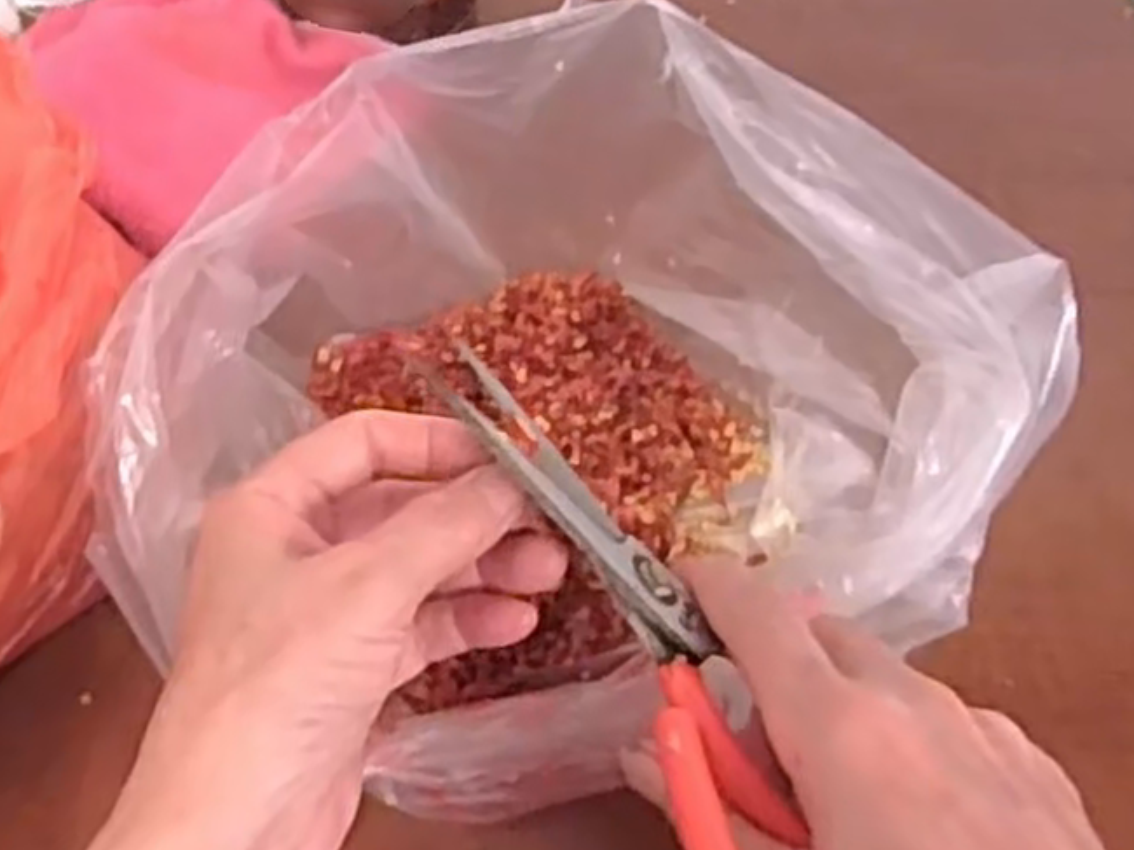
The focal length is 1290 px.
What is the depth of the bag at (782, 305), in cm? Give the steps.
Endpoints: (215, 187), (956, 631)
Actual size ≈ 26.0 cm
Size in the image = √((956 − 215)² + (631 − 187)²) = 864 px
Depth = focal length × actual size / size in the image = 1290 × 26.0 / 864 = 38.8 cm
